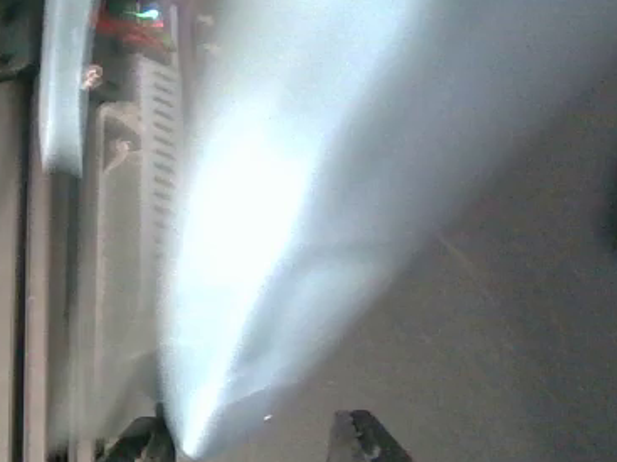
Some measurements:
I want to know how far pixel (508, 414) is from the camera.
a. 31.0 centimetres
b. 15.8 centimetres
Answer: a.
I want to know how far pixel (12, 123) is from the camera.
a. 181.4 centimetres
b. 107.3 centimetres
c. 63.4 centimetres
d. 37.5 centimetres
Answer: d.
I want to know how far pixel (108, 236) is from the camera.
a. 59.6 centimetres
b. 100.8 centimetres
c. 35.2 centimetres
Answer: c.
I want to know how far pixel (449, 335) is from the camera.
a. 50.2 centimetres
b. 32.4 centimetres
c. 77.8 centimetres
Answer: b.
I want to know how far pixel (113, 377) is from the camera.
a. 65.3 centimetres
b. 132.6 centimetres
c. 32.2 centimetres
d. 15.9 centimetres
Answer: c.
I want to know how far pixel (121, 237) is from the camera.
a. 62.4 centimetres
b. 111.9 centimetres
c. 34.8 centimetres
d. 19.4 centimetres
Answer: c.
